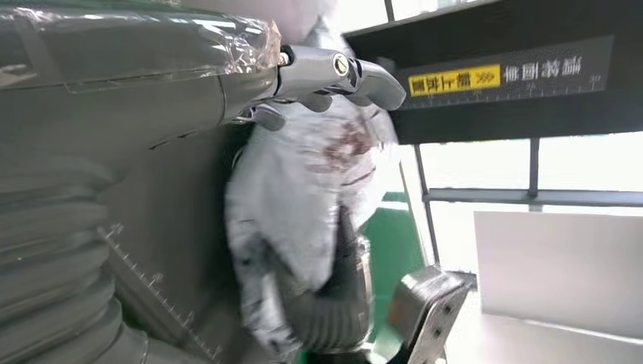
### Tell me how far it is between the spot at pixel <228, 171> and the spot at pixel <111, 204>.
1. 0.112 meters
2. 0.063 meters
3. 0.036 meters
1

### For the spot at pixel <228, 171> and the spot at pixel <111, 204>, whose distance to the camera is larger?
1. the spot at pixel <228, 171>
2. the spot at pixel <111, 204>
1

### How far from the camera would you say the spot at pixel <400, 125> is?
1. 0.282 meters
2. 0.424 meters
2

